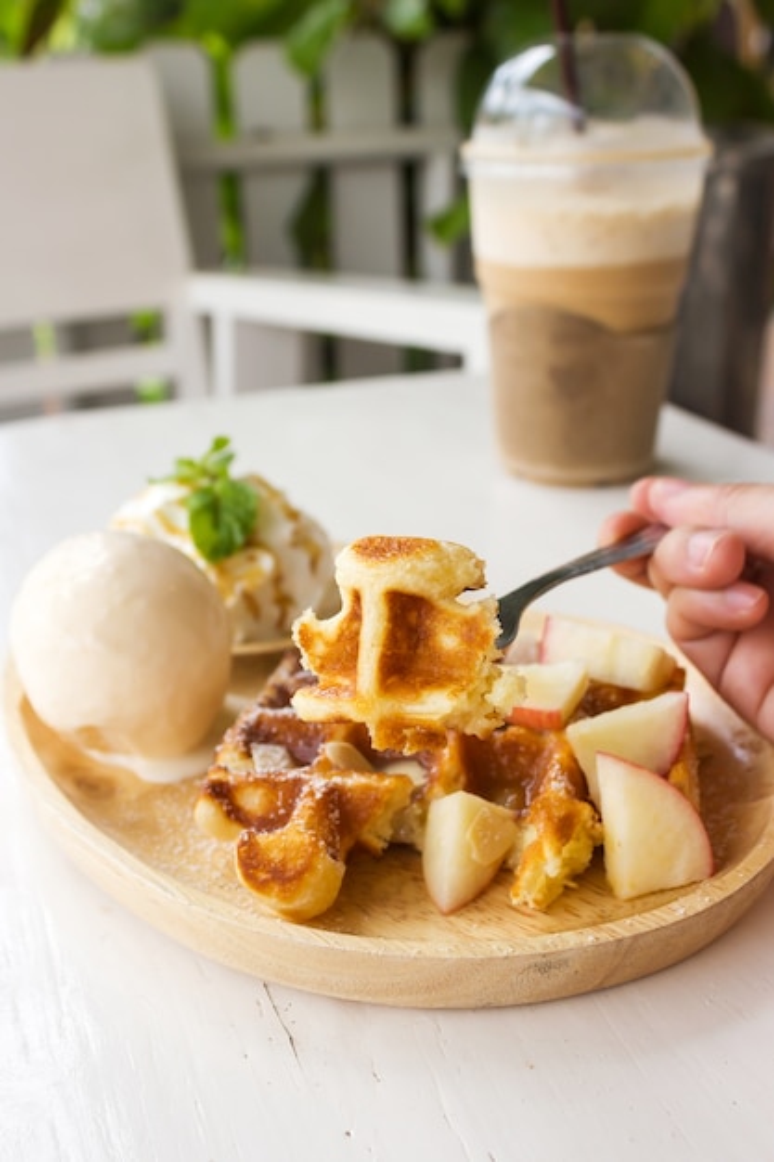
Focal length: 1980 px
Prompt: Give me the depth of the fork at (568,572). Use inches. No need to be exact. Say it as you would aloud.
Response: Twenty-one inches

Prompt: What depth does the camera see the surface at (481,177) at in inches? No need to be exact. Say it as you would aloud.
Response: Thirty inches

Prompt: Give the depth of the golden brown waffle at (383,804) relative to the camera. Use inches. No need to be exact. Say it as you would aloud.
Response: Nineteen inches

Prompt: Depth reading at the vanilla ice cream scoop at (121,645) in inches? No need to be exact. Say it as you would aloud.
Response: Twenty-one inches

